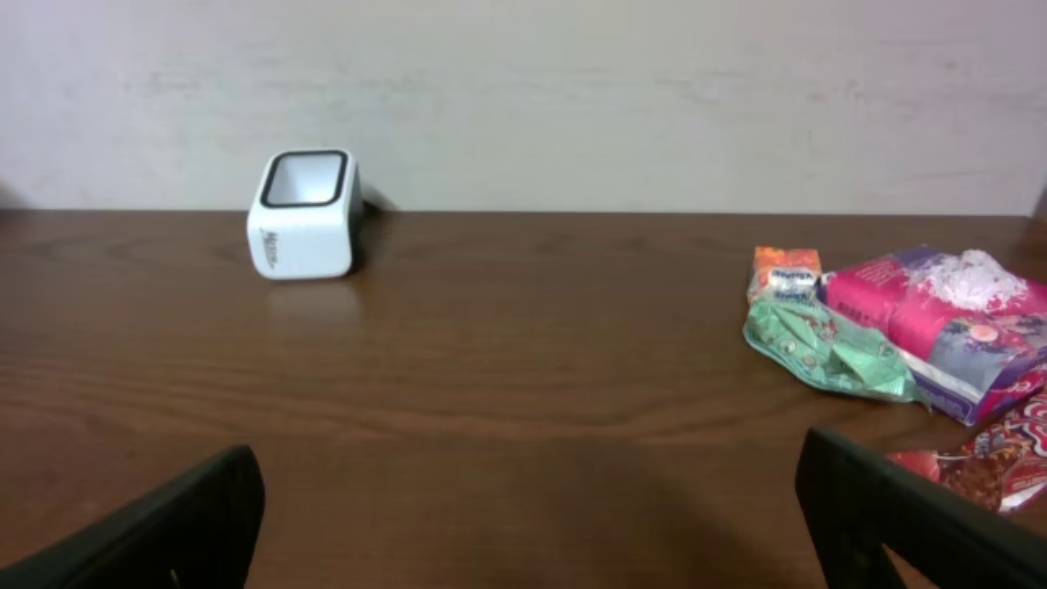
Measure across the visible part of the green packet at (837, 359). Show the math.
Real size ~ 4.5 cm
Opposite edges: (823, 388), (854, 325)
Size in the image = sqrt((854 - 823)**2 + (388 - 325)**2) = 70 px
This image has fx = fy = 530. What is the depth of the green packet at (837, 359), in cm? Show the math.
Depth = focal length * real size / size in the image = 530 * 4.5 / 70 = 34.1 cm
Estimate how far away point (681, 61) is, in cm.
53.2
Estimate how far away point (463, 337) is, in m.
0.41
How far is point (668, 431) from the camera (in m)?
0.33
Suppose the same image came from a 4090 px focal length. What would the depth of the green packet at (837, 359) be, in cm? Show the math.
Depth = focal length * real size / size in the image = 4090 * 4.5 / 70 = 262.9 cm
